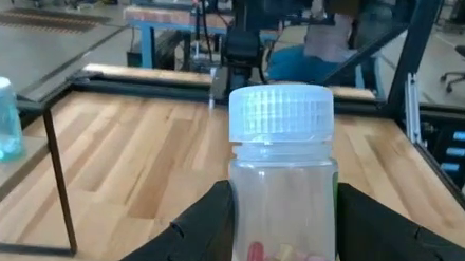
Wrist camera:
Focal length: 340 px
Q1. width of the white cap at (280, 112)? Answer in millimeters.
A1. 16 mm.

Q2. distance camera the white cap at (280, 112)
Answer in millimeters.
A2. 96 mm.

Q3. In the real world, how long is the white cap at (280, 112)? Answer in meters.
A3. 0.031 m.

